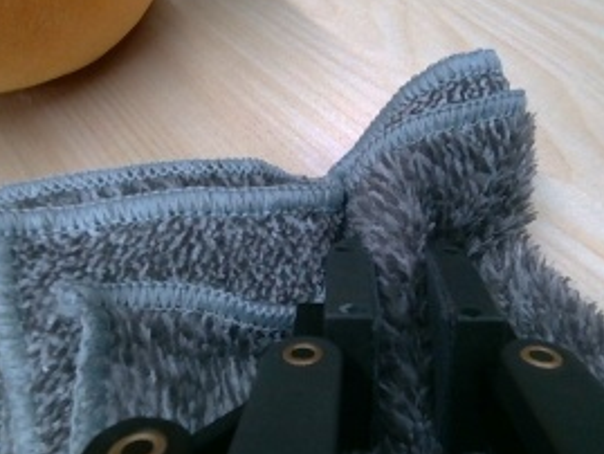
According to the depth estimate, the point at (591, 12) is 16.0 cm from the camera.
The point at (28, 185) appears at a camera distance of 11.7 cm.
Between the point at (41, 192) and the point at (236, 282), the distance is 5.1 cm.
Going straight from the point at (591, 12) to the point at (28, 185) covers 17.9 cm.
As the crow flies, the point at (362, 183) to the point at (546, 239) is 4.9 cm.
